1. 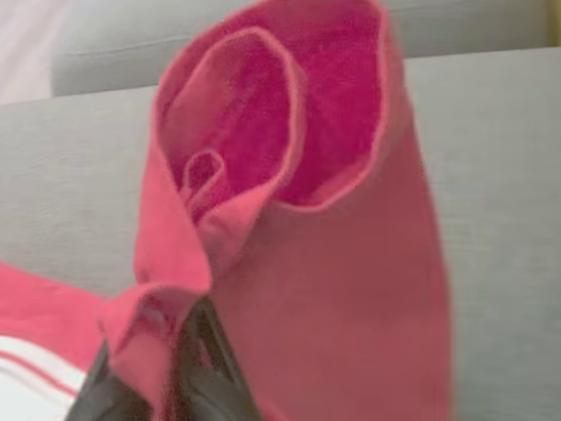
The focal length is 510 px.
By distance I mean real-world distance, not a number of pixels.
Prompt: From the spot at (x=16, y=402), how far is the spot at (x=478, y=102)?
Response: about 31.7 cm

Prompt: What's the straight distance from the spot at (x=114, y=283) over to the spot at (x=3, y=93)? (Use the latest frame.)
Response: about 124.2 cm

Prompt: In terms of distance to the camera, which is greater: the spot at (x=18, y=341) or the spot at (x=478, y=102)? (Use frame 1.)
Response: the spot at (x=478, y=102)

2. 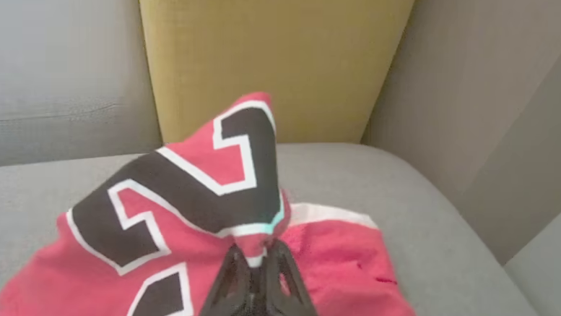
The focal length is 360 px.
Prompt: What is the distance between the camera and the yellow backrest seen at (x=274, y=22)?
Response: about 40.8 cm

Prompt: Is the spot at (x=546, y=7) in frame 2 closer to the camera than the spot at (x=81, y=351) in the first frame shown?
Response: nope

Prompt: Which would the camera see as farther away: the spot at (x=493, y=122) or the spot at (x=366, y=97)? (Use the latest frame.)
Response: the spot at (x=366, y=97)

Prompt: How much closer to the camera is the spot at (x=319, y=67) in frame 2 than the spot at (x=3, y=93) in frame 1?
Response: 80.9 cm

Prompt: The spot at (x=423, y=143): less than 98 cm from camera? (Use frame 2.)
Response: yep

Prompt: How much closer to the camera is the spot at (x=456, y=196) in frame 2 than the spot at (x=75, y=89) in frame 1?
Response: 16.0 cm

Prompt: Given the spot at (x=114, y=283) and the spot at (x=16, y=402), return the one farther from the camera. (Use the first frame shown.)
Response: the spot at (x=114, y=283)

